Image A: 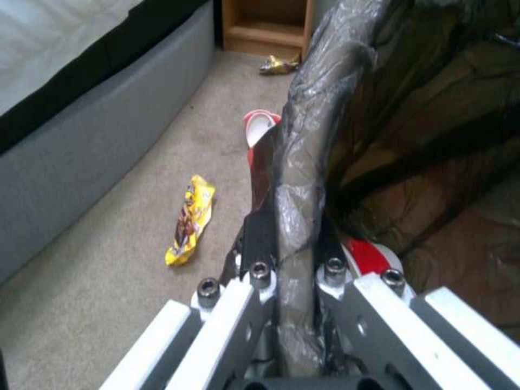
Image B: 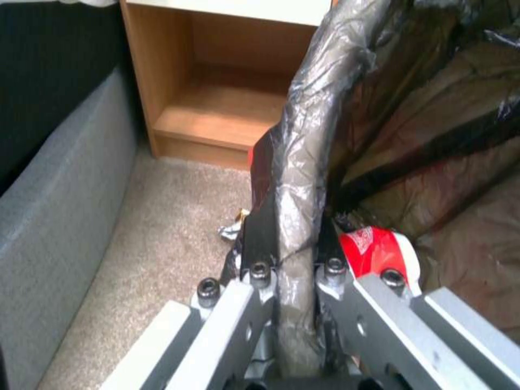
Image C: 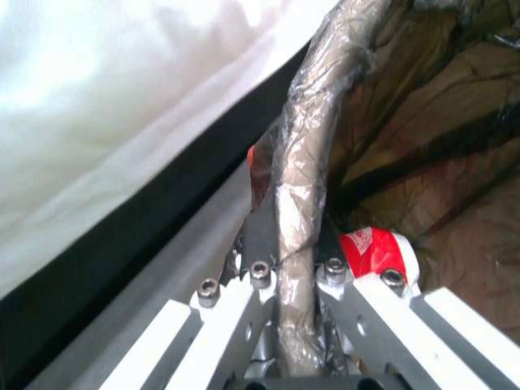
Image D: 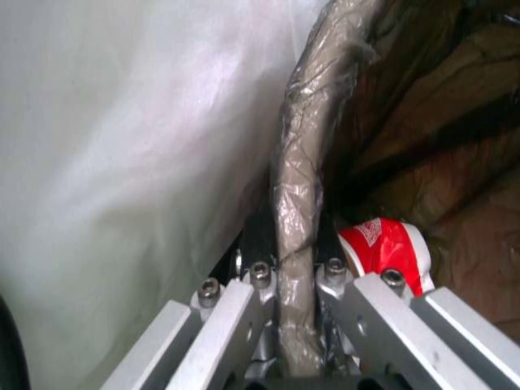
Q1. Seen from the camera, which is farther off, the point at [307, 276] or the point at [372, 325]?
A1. point at [307, 276]

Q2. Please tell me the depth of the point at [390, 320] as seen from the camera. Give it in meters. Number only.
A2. 0.071

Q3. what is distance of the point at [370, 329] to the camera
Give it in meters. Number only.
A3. 0.078

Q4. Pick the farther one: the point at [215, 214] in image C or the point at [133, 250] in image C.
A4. point at [215, 214] in image C

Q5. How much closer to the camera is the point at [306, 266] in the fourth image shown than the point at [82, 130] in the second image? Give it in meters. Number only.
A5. 0.323

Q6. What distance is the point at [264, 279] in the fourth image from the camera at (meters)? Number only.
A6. 0.097

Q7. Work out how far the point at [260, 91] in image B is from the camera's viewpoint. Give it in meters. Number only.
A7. 0.736

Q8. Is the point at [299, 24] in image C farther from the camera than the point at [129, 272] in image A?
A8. No

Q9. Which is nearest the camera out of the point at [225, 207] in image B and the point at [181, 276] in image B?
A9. point at [181, 276] in image B

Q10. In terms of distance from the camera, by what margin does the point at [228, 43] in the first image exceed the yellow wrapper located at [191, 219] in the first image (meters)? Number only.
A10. 0.688

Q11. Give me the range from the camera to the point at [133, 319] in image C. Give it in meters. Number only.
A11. 0.278

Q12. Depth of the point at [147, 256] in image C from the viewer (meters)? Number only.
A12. 0.296

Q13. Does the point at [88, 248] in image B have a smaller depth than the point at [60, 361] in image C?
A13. No

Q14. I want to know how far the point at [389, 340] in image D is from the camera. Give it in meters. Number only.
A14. 0.071

